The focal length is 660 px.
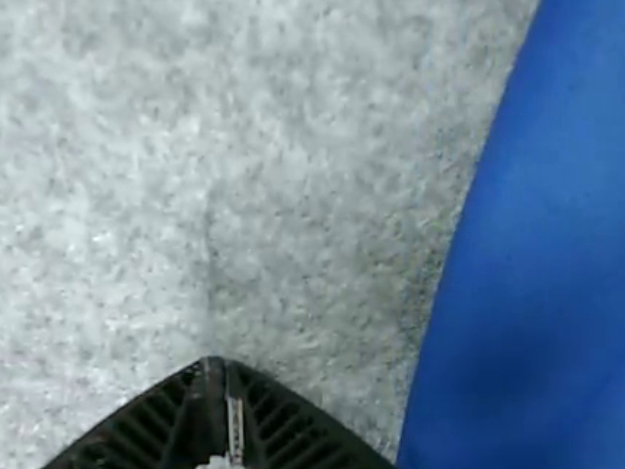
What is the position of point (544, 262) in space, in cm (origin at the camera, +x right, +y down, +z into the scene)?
(4.1, 0.5, 12.3)

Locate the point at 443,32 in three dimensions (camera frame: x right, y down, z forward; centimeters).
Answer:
(2.2, -3.4, 11.9)

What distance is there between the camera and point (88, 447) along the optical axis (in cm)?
9.6

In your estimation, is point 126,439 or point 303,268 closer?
point 126,439

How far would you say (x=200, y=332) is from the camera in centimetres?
12.8

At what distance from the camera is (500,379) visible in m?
0.129

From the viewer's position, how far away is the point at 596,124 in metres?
0.117

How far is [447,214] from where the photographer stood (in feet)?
0.417

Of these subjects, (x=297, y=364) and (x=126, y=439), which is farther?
(x=297, y=364)

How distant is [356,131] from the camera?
0.121 meters

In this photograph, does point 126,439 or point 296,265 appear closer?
point 126,439

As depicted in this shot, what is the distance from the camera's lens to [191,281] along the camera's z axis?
12.5 centimetres

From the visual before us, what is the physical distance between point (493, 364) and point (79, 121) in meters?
0.088

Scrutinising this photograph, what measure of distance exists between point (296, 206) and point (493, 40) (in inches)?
1.73

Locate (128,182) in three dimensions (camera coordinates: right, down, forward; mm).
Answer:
(-33, -9, 119)

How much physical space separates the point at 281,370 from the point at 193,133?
5.0cm

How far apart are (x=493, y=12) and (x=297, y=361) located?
73mm

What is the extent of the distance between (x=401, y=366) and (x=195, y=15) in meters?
0.077

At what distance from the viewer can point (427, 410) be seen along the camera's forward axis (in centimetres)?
13.1

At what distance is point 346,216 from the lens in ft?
0.410

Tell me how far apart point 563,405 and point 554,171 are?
0.150ft
